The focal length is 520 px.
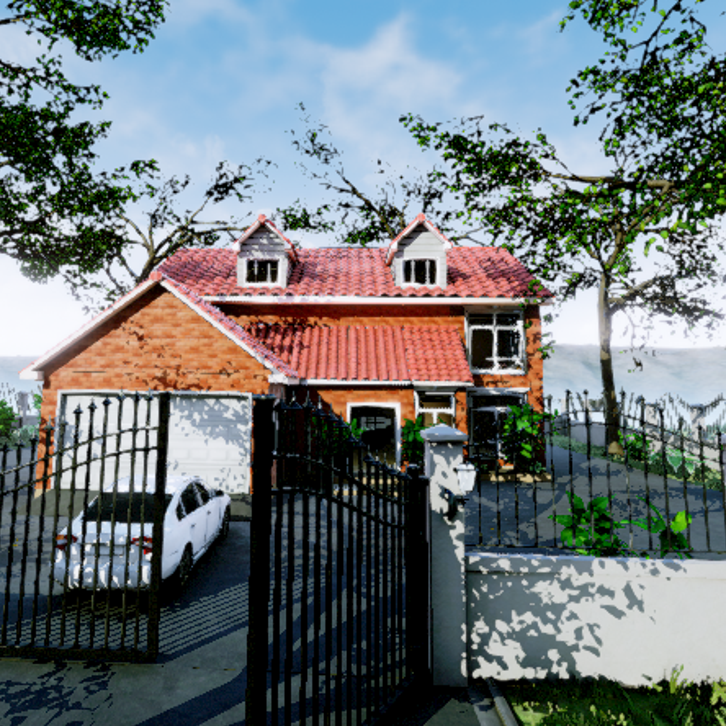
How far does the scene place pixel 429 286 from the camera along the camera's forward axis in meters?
19.8

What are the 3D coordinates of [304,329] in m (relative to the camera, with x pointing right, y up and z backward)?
(-2.24, 1.33, -19.43)

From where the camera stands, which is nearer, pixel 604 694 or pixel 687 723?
pixel 687 723

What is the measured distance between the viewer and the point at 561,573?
600 cm

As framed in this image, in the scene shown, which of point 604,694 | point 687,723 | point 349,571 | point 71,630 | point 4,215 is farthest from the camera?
point 4,215

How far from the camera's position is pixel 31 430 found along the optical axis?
26.1m

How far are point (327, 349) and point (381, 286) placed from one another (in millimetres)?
3298

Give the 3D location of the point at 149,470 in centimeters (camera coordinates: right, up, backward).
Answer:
(-556, -272, -1335)

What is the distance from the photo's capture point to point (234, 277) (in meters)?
20.5

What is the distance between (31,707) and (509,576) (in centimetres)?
489

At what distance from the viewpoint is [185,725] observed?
15.9 feet

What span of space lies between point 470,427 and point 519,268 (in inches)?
278

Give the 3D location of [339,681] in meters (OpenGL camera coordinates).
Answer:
(-0.21, -2.48, -4.34)

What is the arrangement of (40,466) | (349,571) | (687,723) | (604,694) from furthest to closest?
(40,466)
(604,694)
(687,723)
(349,571)

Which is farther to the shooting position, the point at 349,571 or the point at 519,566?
the point at 519,566

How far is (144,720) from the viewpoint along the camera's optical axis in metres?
4.88

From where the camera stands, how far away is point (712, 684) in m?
6.03

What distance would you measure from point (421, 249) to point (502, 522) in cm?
1068

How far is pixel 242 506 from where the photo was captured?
1261 cm

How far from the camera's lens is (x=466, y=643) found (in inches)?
234

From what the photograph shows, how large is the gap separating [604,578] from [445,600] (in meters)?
1.72

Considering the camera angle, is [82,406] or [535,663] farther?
[82,406]

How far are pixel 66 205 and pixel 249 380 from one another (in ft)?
34.4
